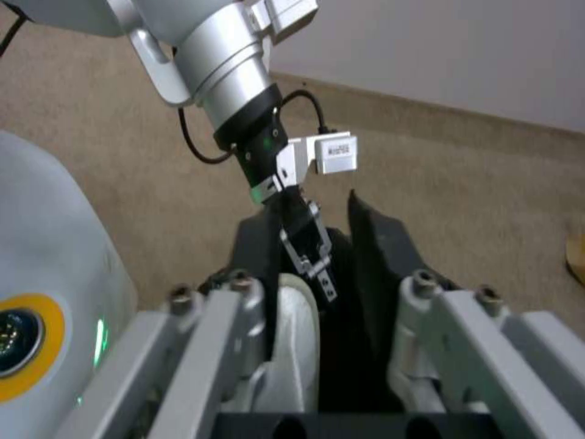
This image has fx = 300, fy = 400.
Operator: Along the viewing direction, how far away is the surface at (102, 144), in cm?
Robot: 74.0 centimeters
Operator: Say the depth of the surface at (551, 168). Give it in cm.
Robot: 109.1 centimeters
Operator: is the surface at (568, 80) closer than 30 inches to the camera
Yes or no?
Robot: no
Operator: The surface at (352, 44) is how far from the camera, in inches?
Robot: 37.0 inches
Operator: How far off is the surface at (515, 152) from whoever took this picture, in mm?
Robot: 1096 millimeters
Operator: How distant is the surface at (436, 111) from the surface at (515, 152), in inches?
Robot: 12.2 inches
